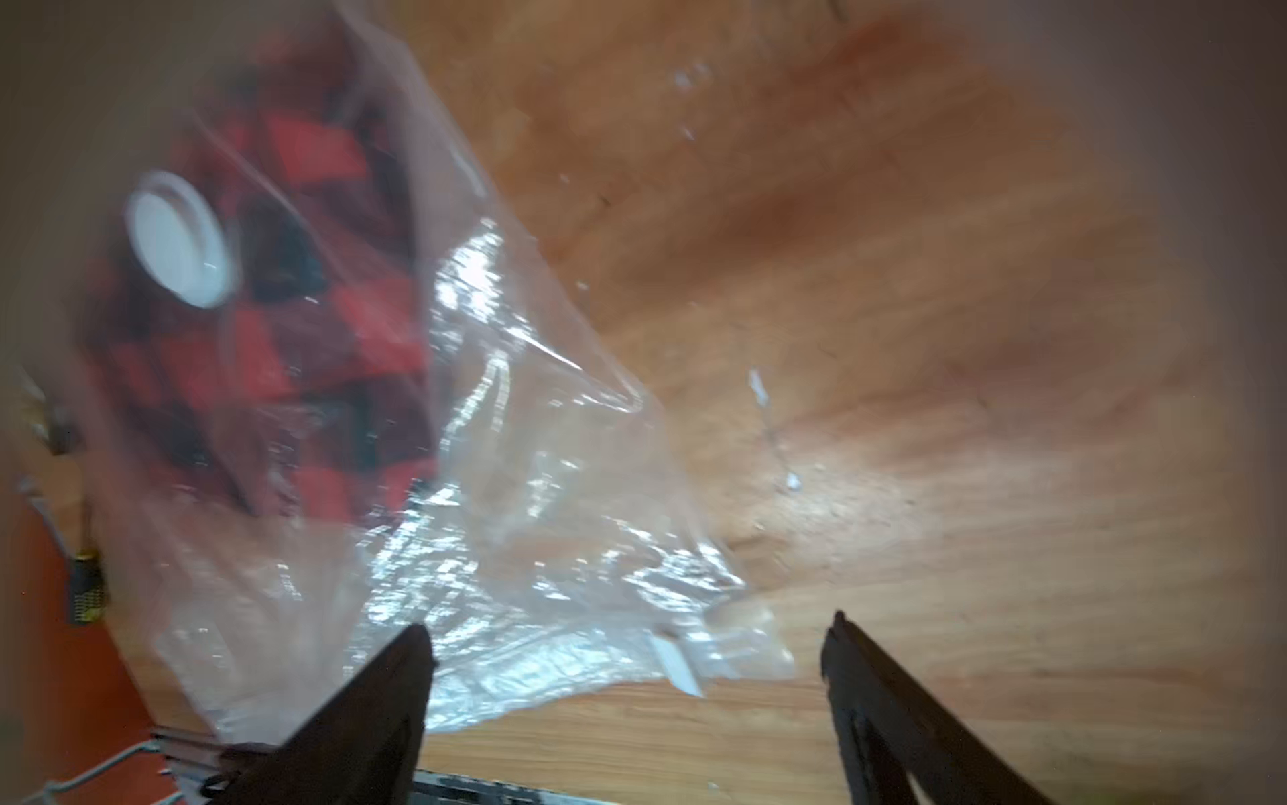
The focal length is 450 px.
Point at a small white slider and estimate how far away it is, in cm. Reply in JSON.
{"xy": [676, 659], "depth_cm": 20.2}
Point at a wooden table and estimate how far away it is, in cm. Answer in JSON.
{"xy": [974, 347], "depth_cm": 13.1}
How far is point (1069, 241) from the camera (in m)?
0.117
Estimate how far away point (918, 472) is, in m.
0.144
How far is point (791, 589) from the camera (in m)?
0.171
